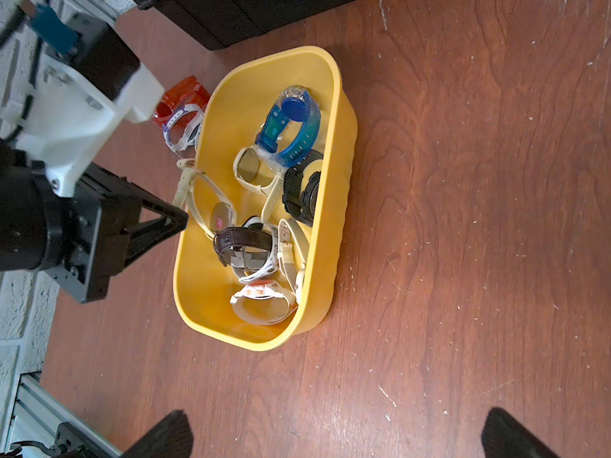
Prompt: How distant is the cream strap at (292,236) from the gripper fingertips?
Response: 23.4 cm

